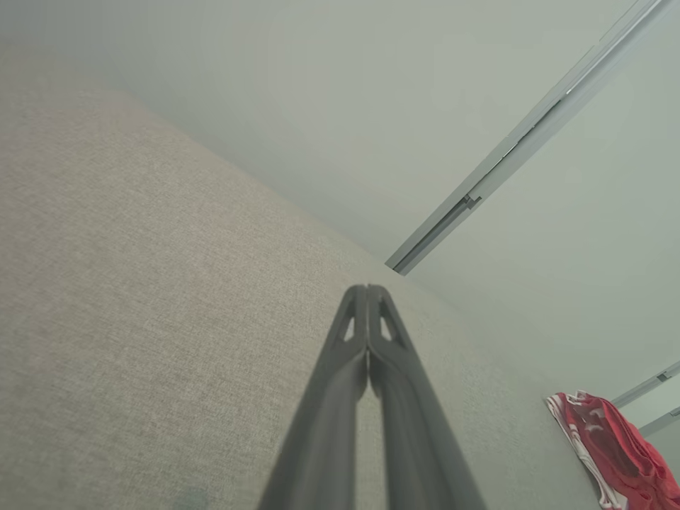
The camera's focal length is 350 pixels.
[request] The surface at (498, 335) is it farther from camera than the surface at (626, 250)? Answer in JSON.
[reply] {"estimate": true}
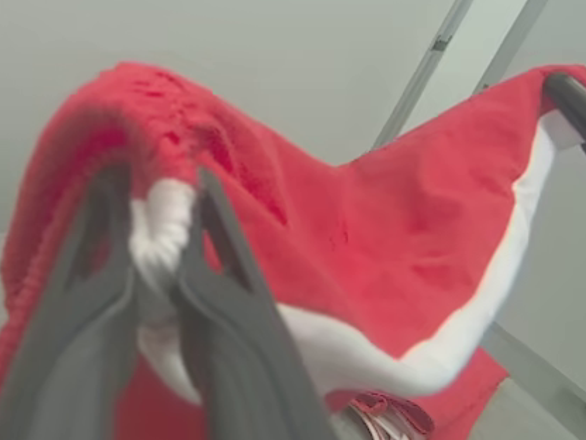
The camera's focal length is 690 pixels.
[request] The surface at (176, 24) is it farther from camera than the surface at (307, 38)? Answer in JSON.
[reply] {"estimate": false}
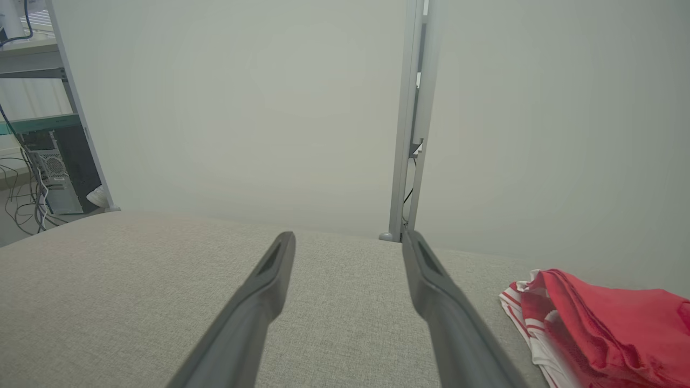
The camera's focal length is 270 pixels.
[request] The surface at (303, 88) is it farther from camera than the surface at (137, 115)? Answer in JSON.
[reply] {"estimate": false}
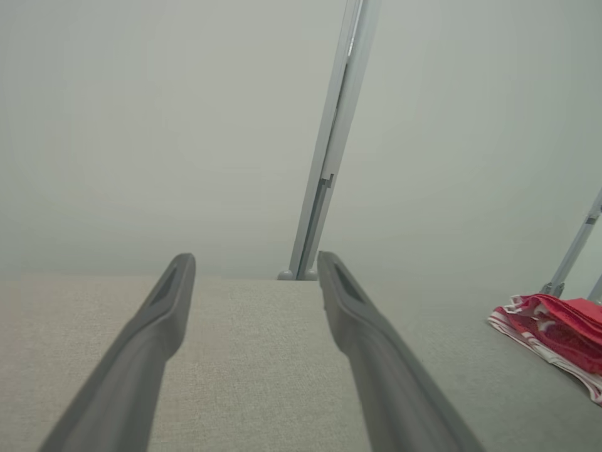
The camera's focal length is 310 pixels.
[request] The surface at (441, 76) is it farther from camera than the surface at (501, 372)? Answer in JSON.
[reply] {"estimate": true}
